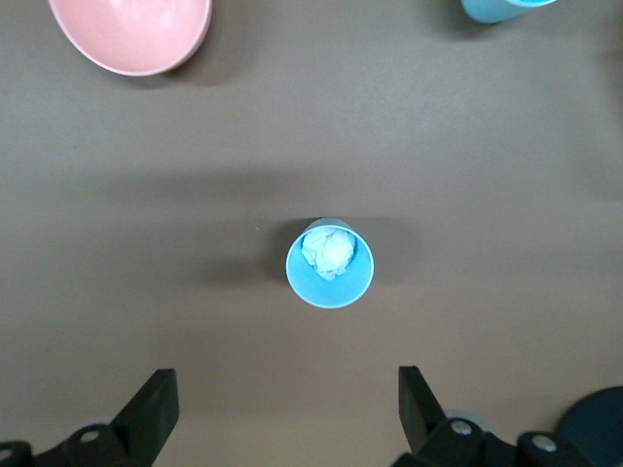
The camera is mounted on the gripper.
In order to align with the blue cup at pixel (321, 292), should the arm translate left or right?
Right

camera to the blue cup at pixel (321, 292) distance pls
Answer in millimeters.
364 mm

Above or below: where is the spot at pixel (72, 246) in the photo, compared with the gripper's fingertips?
Above

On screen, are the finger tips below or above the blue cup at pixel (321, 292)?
Below

